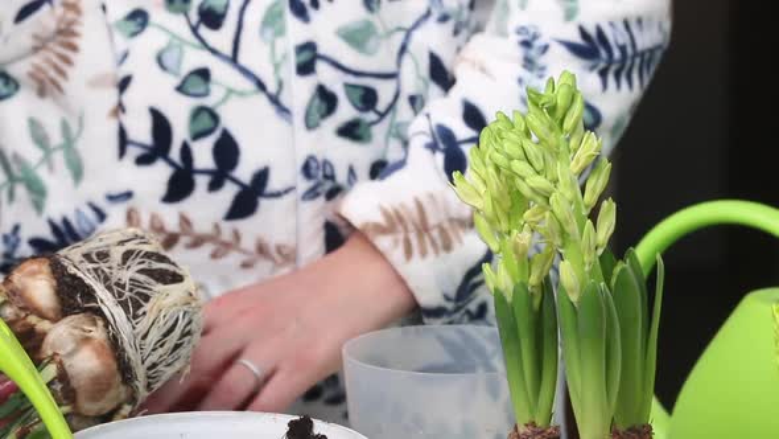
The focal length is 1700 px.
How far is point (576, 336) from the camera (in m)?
0.72
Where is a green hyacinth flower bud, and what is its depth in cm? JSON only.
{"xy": [606, 224], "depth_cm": 72.1}
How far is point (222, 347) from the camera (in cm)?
94.4
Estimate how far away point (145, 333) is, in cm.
82.3
